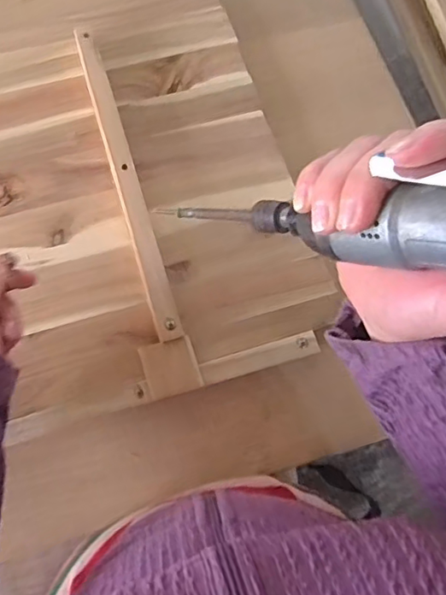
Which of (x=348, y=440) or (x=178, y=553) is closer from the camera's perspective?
(x=178, y=553)

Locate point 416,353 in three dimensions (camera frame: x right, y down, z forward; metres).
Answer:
(0.090, 0.025, 0.292)

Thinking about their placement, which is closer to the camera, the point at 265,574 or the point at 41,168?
the point at 265,574

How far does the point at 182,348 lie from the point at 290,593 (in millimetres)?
249

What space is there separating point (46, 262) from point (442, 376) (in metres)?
0.339

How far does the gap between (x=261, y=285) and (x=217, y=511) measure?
213mm

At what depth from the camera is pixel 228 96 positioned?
0.572 m

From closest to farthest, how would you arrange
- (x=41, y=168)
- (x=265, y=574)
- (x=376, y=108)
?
(x=265, y=574), (x=41, y=168), (x=376, y=108)

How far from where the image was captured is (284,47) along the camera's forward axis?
23.36 inches

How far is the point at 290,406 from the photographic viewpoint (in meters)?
0.538

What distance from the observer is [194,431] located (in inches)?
20.94

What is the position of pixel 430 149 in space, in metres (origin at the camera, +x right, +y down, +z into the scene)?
(0.077, -0.059, 0.222)

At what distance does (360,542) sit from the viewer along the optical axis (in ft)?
0.953

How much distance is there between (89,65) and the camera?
518mm

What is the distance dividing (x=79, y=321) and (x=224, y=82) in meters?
0.301

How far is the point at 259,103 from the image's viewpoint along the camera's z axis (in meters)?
0.577

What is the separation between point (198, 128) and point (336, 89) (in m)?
0.159

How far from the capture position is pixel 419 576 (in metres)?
0.269

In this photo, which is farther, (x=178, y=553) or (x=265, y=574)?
(x=178, y=553)

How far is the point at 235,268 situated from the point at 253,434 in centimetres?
15.7

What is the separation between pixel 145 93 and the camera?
0.545 metres

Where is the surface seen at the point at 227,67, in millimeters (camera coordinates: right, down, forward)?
(2, -253, 577)

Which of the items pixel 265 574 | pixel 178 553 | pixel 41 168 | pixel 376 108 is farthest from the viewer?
pixel 376 108
